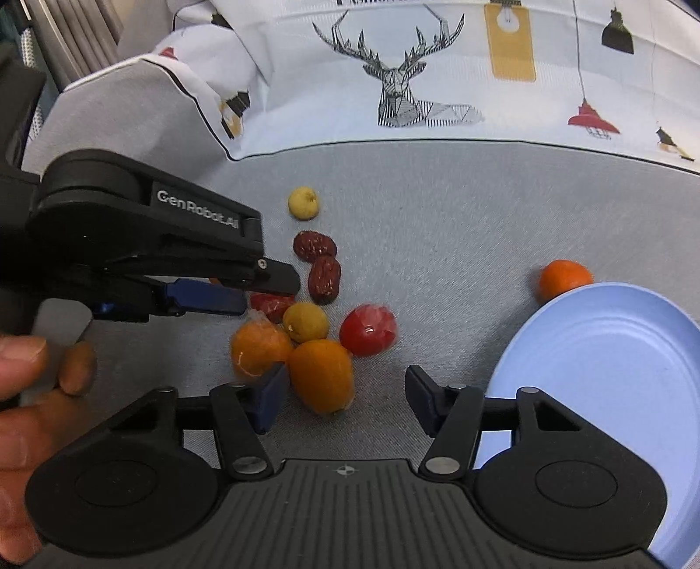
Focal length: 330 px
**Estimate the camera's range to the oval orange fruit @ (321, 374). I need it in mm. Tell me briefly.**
In this image, the depth of the oval orange fruit @ (321, 374) is roughly 167 millimeters.

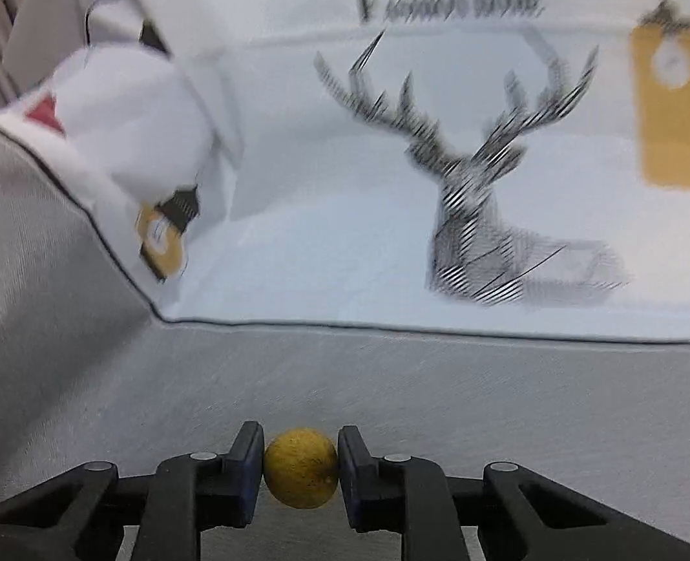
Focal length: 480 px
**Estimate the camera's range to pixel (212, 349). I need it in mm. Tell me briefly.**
In this image, the depth of pixel (212, 349) is roughly 287 millimeters.

